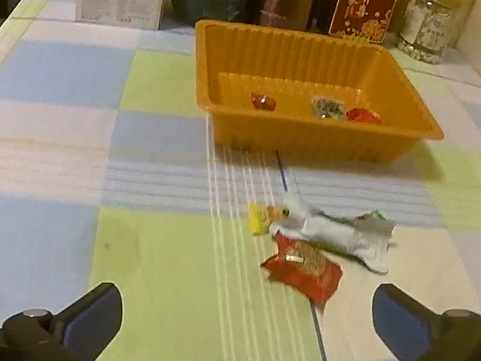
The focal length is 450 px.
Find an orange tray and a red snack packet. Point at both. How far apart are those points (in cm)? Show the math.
Orange tray: pixel (241, 61), depth: about 57.8 cm
Red snack packet: pixel (297, 265), depth: about 34.4 cm
Gap across the image: about 22.7 cm
Depth gap = 57.8 - 34.4 = 23.4 cm
Straight-line distance = sqrt(gap across the image^2 + depth gap^2) = sqrt(22.7^2 + 23.4^2) = 32.6 cm
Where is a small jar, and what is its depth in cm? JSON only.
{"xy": [428, 18], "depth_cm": 70.6}
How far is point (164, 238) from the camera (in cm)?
36.7
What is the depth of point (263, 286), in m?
0.353
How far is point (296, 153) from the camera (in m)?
0.487
